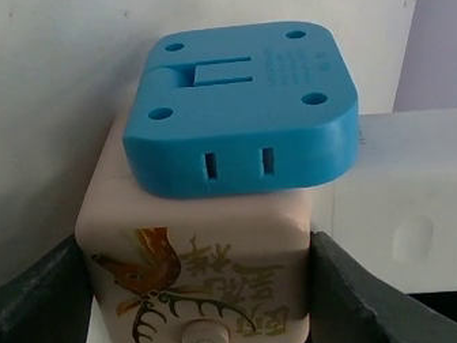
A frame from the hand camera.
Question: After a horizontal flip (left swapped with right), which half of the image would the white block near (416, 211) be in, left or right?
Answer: left

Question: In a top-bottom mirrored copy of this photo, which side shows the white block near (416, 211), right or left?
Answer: right

